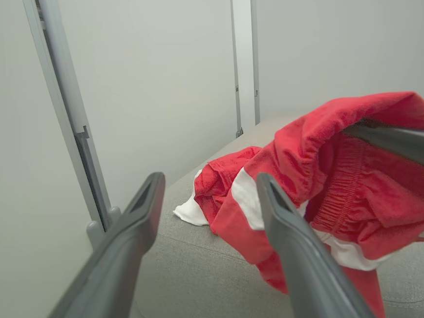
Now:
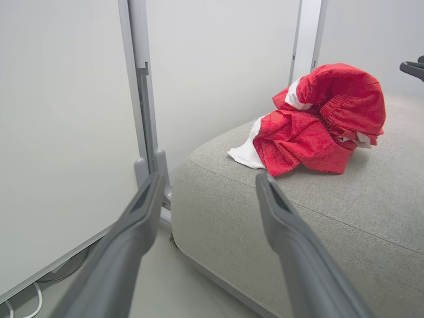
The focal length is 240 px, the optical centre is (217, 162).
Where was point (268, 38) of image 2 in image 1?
[209, 78]
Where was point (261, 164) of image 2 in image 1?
[205, 220]
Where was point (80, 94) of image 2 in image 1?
[14, 174]
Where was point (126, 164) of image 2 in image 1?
[77, 232]
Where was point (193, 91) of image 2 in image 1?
[140, 142]
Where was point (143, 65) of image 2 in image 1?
[82, 129]
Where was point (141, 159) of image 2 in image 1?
[94, 222]
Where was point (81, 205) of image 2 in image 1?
[30, 288]
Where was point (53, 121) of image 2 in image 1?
out of view
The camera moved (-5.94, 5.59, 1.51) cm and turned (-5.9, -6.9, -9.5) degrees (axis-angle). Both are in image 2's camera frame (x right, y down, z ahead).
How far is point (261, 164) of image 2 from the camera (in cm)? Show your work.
In image 1: (205, 220)
Lens distortion: small
With the camera's turn undone = (205, 220) rotated by (5.9, 6.9, 9.5) degrees = (227, 194)
Parallax in x = 227 - 261 = -34 px
Pixels from centre = 227 - 217 = 10 px
Depth = (focal length * move right - pixels from centre * move ahead) / parallax = (240 * (-5.94) - 10 * 1.51) / (-34) = (-1425.6 - 15.1) / (-34) = -1440.7 / (-34) = 42.4 cm
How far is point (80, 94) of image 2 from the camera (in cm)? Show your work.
In image 1: (14, 174)
Lens distortion: too large to triangulate
Estimated depth ~ 52.2 cm
